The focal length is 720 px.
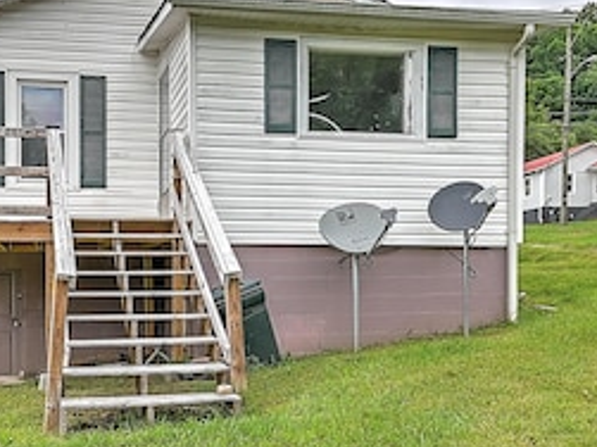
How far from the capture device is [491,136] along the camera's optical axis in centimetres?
916

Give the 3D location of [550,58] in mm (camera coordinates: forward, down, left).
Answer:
(54045, -10681, -16109)

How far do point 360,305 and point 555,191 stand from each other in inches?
1321

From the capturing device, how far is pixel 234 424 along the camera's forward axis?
4871mm

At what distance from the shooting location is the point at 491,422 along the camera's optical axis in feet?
16.1

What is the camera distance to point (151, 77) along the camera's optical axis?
9.39m

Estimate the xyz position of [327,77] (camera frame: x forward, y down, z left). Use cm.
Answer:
(861, -162, -25)

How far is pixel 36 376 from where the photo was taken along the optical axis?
8.11 metres

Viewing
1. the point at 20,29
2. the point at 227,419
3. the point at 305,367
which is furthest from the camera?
the point at 20,29

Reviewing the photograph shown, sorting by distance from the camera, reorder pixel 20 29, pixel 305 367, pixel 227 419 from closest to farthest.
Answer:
pixel 227 419 → pixel 305 367 → pixel 20 29

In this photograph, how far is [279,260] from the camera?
821 centimetres

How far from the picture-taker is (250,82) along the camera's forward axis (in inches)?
321

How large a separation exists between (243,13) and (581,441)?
5357 mm

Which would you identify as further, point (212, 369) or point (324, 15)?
point (324, 15)

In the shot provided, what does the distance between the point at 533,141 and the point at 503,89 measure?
129 feet

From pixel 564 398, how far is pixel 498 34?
488cm

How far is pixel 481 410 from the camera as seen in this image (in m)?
5.23

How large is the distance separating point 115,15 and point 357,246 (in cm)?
437

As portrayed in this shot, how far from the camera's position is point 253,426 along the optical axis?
15.8ft

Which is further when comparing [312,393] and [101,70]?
[101,70]

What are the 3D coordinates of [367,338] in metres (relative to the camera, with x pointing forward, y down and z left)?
(8.53, 1.35, -0.74)

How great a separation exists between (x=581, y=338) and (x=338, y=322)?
7.86 feet

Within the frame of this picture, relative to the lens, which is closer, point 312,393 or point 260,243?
point 312,393
